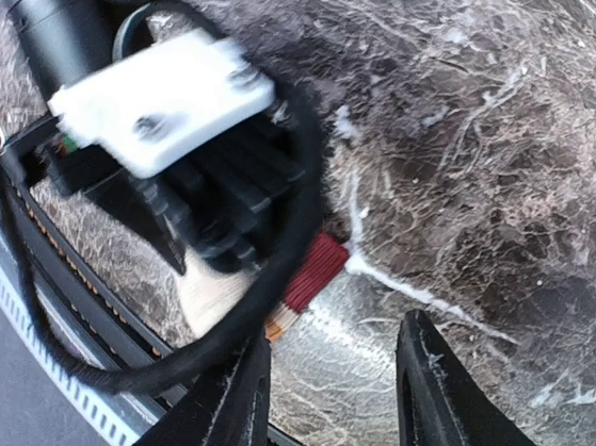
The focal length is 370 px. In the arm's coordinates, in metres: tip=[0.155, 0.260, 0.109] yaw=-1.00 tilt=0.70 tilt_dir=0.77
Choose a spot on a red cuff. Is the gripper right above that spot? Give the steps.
Red cuff: at (316, 268)
Going straight down, the gripper lands at: (370, 267)
Offset right in the image ≈ -0.025 m
Offset up in the image ≈ 0.000 m
Image right, in the arm's axes = (cos(yaw), sin(yaw)) = (cos(-1.00), sin(-1.00)) = (0.540, -0.841)
Image up, in the arm's axes = (-sin(yaw), cos(yaw)) = (0.841, 0.540)
Move = offset right × image right + offset up × image up = -0.025 × (0.540, -0.841) + 0.000 × (0.841, 0.540) = (-0.014, 0.021) m
Target = tip + move = (0.155, 0.260) + (-0.014, 0.021) = (0.141, 0.281) m
Length of the move = √((-0.014)² + 0.021²) = 0.025 m
Lined up (within 0.02 m)? 0.025 ≥ 0.02, so no
